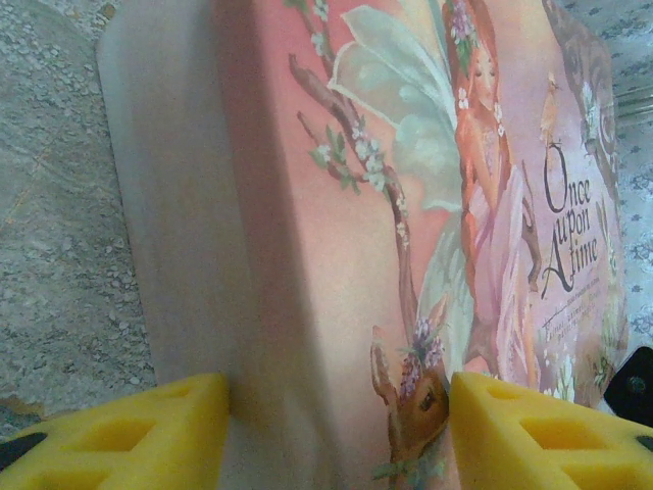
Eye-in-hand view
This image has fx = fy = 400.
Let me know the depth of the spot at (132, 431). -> 0.071 m.
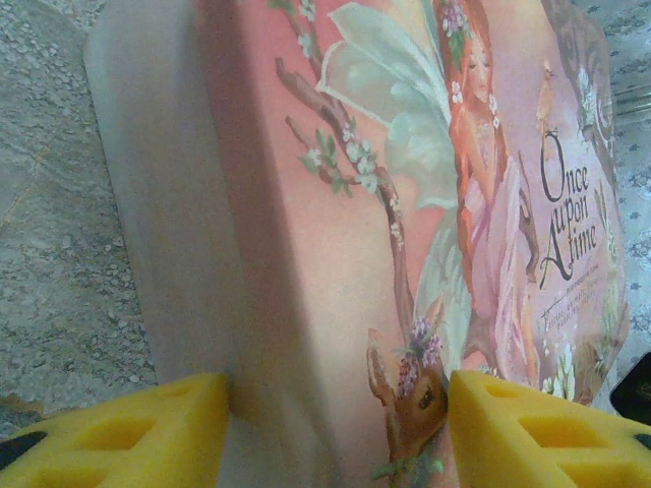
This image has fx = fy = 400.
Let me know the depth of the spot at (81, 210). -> 0.116 m.
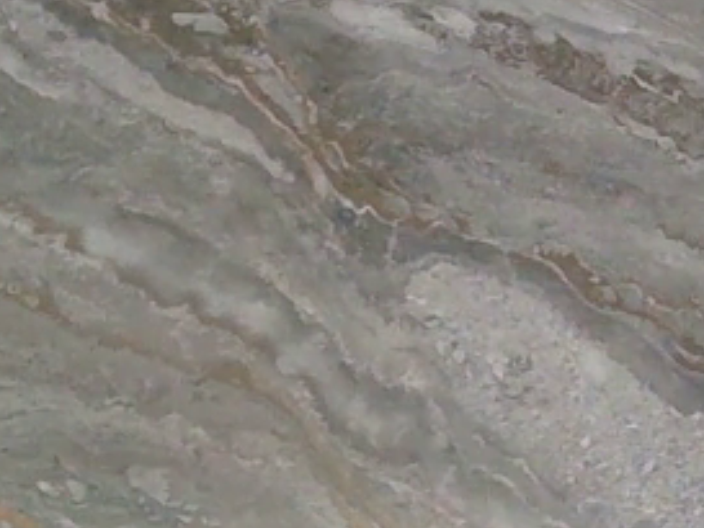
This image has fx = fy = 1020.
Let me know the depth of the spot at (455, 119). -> 0.338 m.
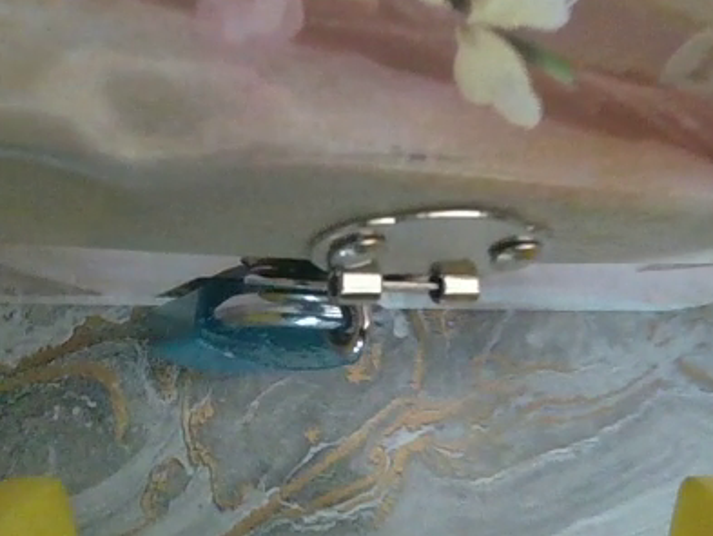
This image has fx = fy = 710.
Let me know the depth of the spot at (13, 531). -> 0.081 m.
